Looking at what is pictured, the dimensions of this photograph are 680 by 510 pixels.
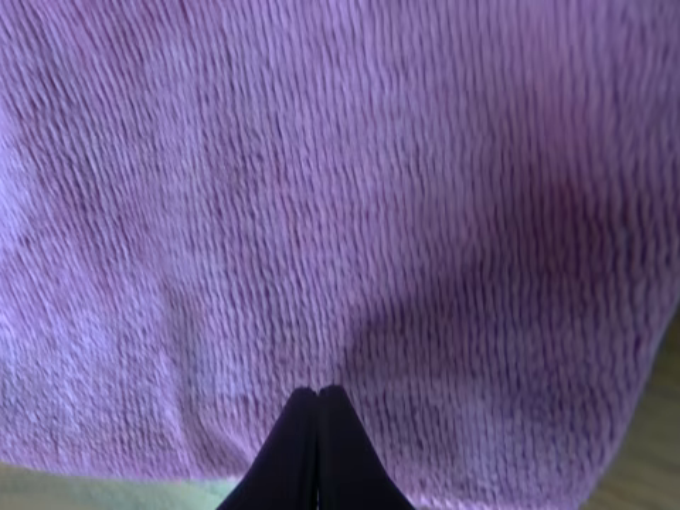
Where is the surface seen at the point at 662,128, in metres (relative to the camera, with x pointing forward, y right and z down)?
(0.089, 0.061, -0.024)

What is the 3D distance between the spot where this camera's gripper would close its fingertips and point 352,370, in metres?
0.018

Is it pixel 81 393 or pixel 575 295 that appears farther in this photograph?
pixel 81 393

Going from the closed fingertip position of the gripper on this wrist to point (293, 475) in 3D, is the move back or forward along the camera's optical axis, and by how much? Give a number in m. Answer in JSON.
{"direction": "back", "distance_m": 0.032}

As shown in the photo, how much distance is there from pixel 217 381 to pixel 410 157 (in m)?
0.072

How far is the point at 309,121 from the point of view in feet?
0.324

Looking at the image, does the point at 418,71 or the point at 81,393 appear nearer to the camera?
the point at 418,71

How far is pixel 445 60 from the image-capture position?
93 mm

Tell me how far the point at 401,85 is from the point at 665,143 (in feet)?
0.167

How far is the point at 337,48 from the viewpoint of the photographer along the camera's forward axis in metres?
0.095

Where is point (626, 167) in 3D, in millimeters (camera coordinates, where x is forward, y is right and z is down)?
(91, 55, -17)

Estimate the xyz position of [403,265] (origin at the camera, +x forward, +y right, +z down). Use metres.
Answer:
(0.102, 0.014, 0.002)

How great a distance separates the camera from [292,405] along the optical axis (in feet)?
0.276

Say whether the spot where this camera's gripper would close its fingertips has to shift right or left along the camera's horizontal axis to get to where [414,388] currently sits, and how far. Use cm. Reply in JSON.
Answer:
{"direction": "right", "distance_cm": 2.3}

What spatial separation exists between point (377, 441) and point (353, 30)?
0.092m

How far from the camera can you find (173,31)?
9.8 centimetres

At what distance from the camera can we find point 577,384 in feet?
0.337

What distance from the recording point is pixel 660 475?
0.351 feet

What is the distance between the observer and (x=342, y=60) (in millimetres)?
95

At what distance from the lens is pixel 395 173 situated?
9.8 centimetres

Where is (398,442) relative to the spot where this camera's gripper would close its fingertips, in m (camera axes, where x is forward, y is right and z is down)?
(0.015, 0.020, 0.010)

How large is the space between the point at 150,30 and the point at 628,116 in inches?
3.93

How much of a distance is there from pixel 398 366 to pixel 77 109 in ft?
0.319

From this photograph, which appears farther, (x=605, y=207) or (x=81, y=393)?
(x=81, y=393)

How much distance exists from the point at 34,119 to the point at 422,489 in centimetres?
13.0
